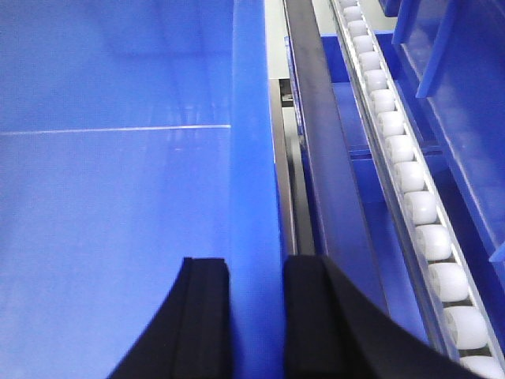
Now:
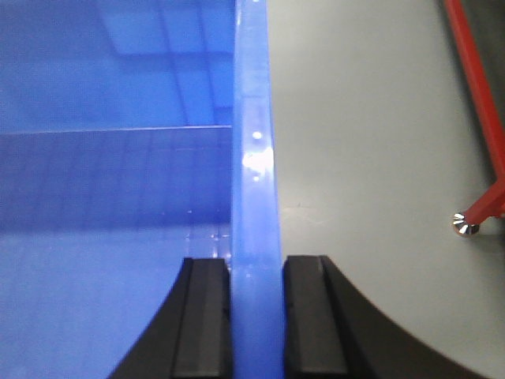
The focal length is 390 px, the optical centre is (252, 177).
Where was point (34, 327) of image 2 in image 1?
[30, 330]
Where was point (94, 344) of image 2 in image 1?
[91, 347]
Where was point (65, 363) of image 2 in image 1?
[61, 366]
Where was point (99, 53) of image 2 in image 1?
[96, 52]
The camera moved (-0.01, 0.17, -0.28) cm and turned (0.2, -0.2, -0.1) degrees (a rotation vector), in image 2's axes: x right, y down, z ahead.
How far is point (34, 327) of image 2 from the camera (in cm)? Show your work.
Same point in image 1: (30, 330)
Lens distortion: small
Without the rotation = (30, 330) rotated by (-0.2, 0.2, 0.1) degrees = (31, 331)
Shift in y = 331 - 327 = 4 px, too small to triangulate
Estimated depth ≈ 27.9 cm
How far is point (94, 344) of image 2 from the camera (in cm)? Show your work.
Same point in image 1: (91, 347)
Lens distortion: small
Without the rotation = (91, 347) rotated by (-0.2, 0.2, 0.1) degrees = (92, 348)
Shift in y = 348 - 344 = 4 px, too small to triangulate
Estimated depth ≈ 27.3 cm
